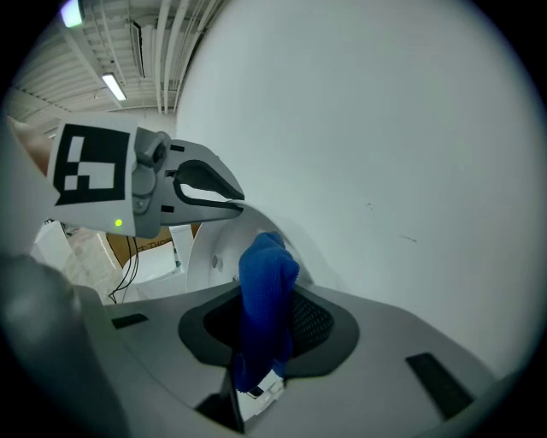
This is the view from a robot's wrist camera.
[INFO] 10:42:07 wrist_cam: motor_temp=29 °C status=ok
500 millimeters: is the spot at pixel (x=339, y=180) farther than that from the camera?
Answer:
No
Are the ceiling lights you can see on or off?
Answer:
Switched on
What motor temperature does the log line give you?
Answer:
The log line gives a motor temperature of 29 °C.
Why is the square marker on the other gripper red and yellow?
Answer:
The square marker is actually black and white, not red and yellow.
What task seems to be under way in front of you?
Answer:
Handling a cloth with grippers
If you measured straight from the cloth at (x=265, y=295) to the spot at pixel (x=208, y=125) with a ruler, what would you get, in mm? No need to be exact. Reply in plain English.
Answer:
My estimate is 816 millimeters.
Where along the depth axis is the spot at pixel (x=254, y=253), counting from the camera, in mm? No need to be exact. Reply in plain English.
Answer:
Roughly 95 millimeters.
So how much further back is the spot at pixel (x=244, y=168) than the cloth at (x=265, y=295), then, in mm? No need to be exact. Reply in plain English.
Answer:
About 308 millimeters.
